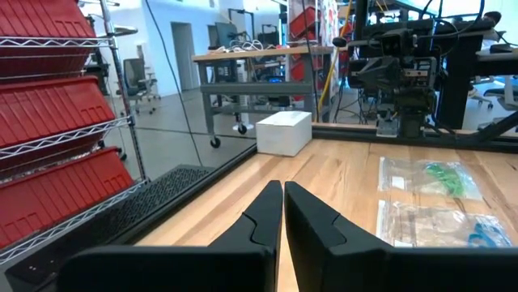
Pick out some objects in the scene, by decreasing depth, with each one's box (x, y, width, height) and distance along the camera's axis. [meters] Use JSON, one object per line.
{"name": "black office chair", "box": [123, 58, 34, 56], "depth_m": 4.997}
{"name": "computer monitor", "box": [215, 22, 23, 25], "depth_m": 3.950}
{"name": "red plastic bin", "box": [0, 148, 134, 100], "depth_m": 0.969}
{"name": "red plastic bin", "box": [0, 76, 115, 94], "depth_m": 0.932}
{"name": "red plastic bin", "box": [0, 0, 96, 84], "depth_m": 0.903}
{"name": "metal wire shelf", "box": [0, 36, 112, 12], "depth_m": 0.840}
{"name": "white cardboard box", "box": [256, 111, 56, 46], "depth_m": 0.642}
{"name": "wooden workbench", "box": [138, 140, 380, 152], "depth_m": 0.544}
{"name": "green plastic item", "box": [426, 163, 38, 35], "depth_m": 0.499}
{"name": "clear plastic bag", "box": [379, 157, 103, 43], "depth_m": 0.485}
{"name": "clear plastic bag", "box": [376, 200, 136, 47], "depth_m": 0.381}

